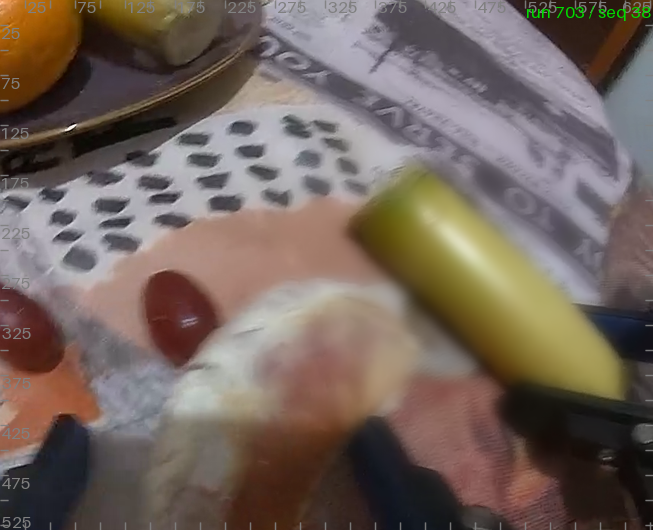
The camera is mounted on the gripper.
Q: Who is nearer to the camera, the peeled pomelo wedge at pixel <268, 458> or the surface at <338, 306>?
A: The peeled pomelo wedge at pixel <268, 458>.
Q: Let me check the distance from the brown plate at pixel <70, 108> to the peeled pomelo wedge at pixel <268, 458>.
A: Approx. 0.144 metres.
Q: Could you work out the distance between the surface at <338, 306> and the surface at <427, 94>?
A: Approx. 0.154 metres.
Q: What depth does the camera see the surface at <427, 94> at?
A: Approx. 0.225 metres.
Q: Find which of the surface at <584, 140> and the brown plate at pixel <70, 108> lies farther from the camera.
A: The surface at <584, 140>.
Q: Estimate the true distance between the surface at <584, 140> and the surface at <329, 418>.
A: Approx. 0.241 metres.
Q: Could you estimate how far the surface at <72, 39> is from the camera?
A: Approx. 0.139 metres.
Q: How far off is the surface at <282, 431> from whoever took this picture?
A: Approx. 0.098 metres.
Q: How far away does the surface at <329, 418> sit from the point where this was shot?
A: Approx. 0.107 metres.
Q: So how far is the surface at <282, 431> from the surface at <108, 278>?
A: Approx. 0.070 metres.
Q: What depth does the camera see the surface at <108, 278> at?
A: Approx. 0.127 metres.
